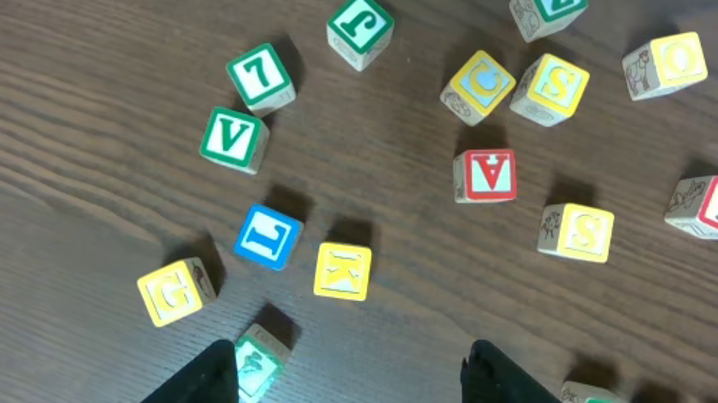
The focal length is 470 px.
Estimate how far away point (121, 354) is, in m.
0.292
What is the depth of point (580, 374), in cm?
29.3
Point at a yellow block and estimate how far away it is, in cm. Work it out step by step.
Pixel: (346, 259)
Opposite edges: (317, 268), (369, 275)
Apparent span = sqrt((369 - 317)^2 + (275 - 268)^2) = 52 px
Real span ≈ 2.9 cm
Distance = focal length * real span / apparent span = 470 * 2.9 / 52 = 26.2 cm
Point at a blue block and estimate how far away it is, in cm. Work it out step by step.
Pixel: (268, 236)
Opposite edges: (257, 263), (279, 213)
Apparent span = sqrt((279 - 257)^2 + (263 - 213)^2) = 55 px
Real span ≈ 3.1 cm
Distance = focal length * real span / apparent span = 470 * 3.1 / 55 = 26.5 cm
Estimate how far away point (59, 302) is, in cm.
29.4
